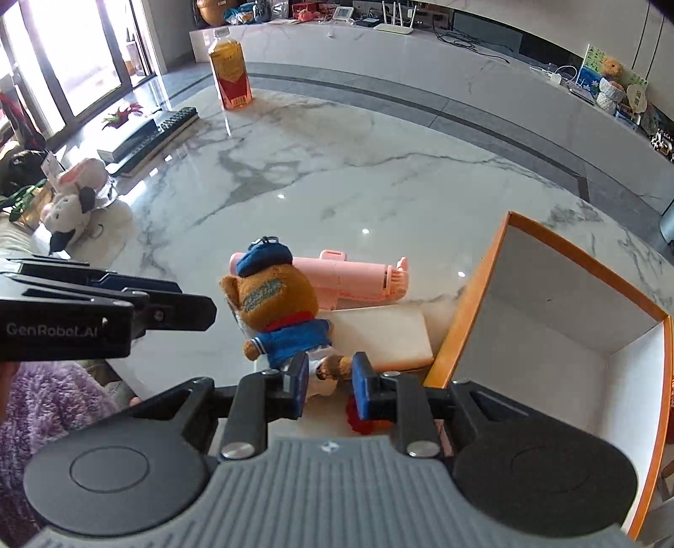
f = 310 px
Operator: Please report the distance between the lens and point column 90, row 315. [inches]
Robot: 3.1 in
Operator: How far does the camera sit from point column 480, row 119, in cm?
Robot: 131.2 cm
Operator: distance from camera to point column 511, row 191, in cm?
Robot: 41.7 cm
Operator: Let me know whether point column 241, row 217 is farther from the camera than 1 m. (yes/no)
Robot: No
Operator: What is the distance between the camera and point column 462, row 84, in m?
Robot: 1.297 m
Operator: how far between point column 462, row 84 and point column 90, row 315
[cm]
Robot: 177.1 cm
